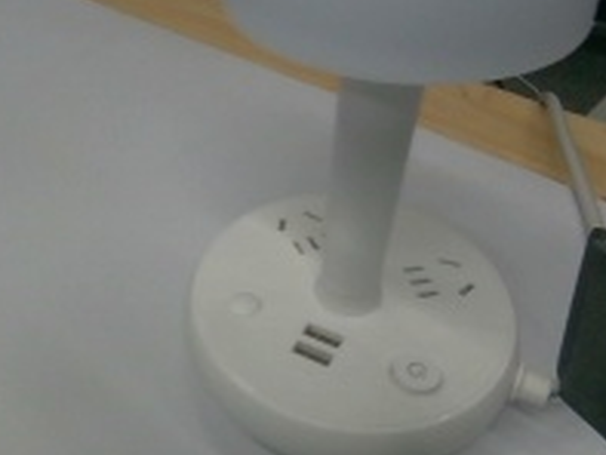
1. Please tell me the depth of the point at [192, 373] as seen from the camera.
25.6 centimetres
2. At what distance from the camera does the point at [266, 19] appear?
15.4 centimetres
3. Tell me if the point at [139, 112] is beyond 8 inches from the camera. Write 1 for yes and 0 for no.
1
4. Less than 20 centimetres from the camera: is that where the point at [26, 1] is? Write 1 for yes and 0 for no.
0
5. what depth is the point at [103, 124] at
37.3 centimetres
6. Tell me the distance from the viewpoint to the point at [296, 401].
21.8 centimetres
